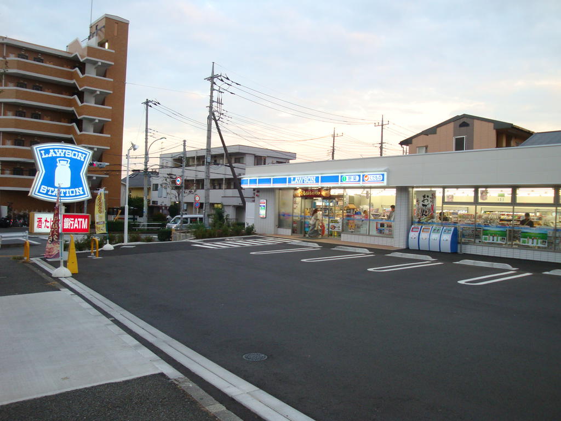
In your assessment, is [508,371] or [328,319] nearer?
[508,371]

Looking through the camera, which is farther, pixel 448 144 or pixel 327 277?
pixel 448 144

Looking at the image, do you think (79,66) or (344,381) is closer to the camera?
(344,381)

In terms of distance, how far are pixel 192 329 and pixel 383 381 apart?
11.7ft

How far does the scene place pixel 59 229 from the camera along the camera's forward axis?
491 inches

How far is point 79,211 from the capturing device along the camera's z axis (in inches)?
1834

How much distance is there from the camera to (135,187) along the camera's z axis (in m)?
72.8

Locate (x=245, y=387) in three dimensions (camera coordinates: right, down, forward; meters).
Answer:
(-0.42, 2.13, 4.86)

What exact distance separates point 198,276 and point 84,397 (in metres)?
8.14

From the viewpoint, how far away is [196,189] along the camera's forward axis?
59906 mm

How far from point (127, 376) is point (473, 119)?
31745 millimetres

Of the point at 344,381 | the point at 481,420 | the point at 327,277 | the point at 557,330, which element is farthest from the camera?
the point at 327,277

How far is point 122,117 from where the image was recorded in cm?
4769

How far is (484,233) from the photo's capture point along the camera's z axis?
1803 centimetres

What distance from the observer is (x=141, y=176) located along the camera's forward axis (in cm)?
7262

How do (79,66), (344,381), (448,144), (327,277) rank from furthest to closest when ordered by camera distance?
(79,66) > (448,144) > (327,277) > (344,381)

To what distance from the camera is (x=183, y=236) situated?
26.3m

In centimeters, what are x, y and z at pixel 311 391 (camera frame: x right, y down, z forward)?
(37, 213, 477)

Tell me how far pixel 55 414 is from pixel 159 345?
2.28 metres

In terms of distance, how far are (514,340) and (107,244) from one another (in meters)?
18.2

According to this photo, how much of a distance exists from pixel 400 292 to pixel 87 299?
25.0 ft

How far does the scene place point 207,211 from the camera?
2997cm

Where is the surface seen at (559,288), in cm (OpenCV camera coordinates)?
(765, 213, 1107)
